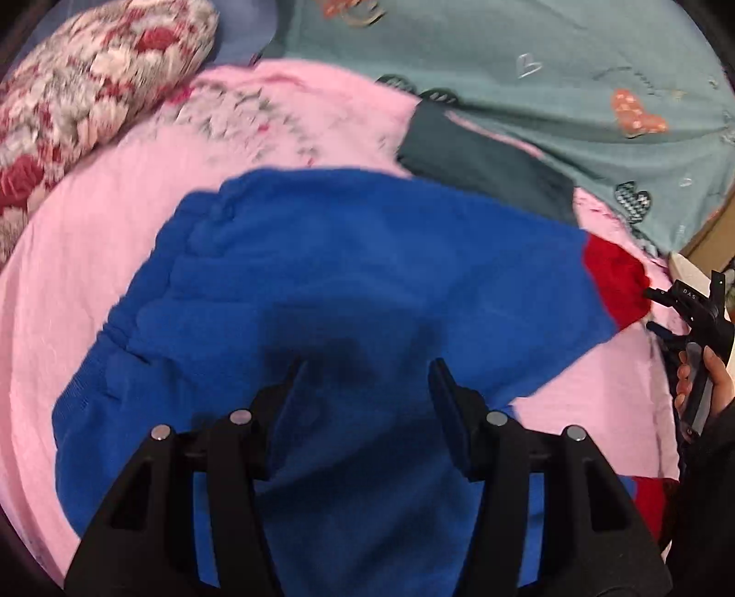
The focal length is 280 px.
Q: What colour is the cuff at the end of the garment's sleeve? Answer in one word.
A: Red
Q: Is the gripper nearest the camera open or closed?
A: It is open
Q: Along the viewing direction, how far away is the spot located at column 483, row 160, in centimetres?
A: 30.2 centimeters
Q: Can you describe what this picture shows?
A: A blue garment with red cuffs lies on a pink floral sheet in front of a black gripper, with cushions or pillows behind it and a hand holding another black device at the right.
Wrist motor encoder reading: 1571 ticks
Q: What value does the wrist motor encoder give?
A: 1571 ticks
